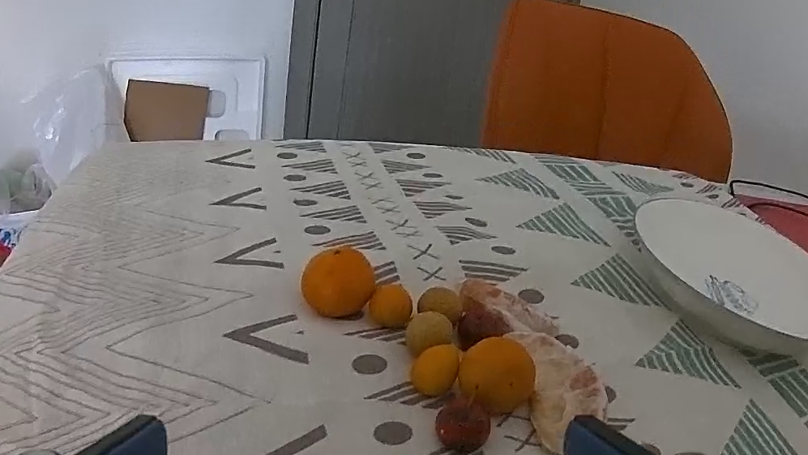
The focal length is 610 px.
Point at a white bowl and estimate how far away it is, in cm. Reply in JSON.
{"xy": [723, 268], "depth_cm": 46.1}
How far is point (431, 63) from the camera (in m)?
1.76
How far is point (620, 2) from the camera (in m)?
1.52
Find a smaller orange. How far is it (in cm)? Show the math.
Pixel: (335, 275)
Edge pixels: (300, 290), (373, 275)
Span in pixels = sqrt((373 - 300)^2 + (290 - 275)^2) = 75 px
Real span: about 4.3 cm
Distance from the camera = focal length * real span / span in pixels = 610 * 4.3 / 75 = 35.0 cm
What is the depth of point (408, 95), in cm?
180.6
